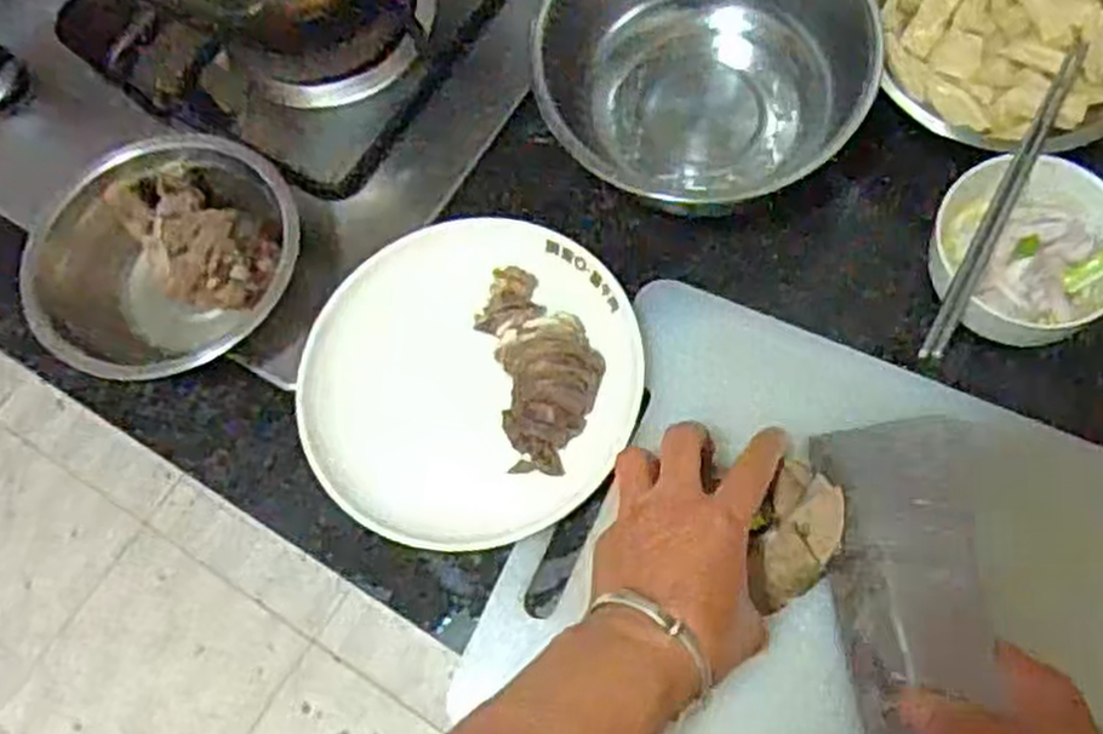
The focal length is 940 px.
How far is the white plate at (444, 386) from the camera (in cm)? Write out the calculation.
Opposite edges: (296, 383), (646, 383)
True size ≈ 20.6 cm
Apparent size = 646 - 296 = 350 px
Depth = focal length · true size / apparent size = 940 · 20.6 / 350 = 55.3 cm
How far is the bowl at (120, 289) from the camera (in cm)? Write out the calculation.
Opposite edges: (22, 255), (299, 255)
True size ≈ 16.9 cm
Apparent size = 299 - 22 = 277 px
Depth = focal length · true size / apparent size = 940 · 16.9 / 277 = 57.4 cm
